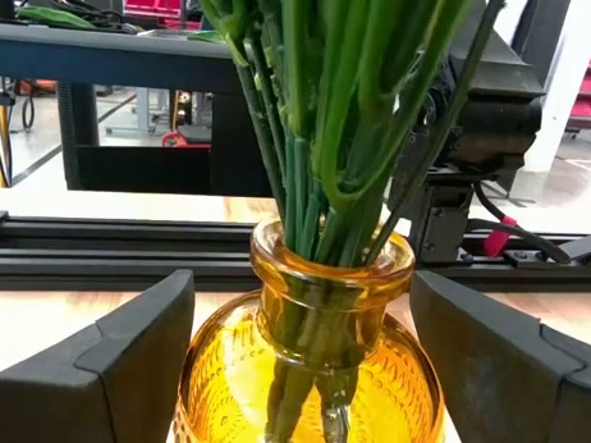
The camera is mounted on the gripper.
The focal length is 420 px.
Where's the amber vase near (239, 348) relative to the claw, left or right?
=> Left!
